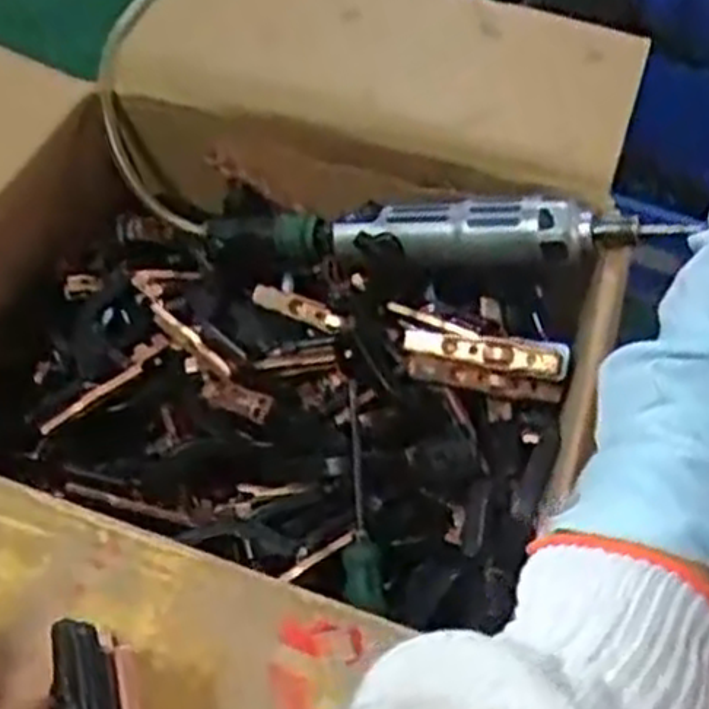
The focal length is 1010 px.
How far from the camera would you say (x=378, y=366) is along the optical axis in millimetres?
648

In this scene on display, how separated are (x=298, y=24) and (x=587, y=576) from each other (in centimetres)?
51.7

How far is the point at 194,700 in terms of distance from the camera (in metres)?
0.30

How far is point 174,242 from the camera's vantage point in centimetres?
67.5

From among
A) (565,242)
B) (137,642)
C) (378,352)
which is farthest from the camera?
(378,352)

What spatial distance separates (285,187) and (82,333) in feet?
0.53

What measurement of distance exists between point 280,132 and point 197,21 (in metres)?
0.09

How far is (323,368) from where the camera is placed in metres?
0.65

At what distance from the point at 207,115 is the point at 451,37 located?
172 mm

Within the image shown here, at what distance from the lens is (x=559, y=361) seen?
0.59 m

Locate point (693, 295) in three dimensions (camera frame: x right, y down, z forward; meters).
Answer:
(0.112, -0.020, 0.331)

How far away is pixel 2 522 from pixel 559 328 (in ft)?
1.28

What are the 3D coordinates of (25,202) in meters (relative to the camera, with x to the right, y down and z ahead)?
(-0.197, -0.091, 0.628)

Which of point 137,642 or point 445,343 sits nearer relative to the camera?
point 137,642

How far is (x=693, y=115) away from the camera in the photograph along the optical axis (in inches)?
65.73

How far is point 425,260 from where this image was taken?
60.9 centimetres

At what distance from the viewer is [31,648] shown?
0.31m

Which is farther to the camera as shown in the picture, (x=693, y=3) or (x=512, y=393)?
(x=693, y=3)

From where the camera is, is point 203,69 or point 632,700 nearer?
point 632,700

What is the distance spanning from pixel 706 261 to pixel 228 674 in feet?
0.67

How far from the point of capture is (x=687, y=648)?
238 mm

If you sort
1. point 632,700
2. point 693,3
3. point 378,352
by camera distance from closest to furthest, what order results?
point 632,700, point 378,352, point 693,3

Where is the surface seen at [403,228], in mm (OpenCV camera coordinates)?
(29, -74, 603)
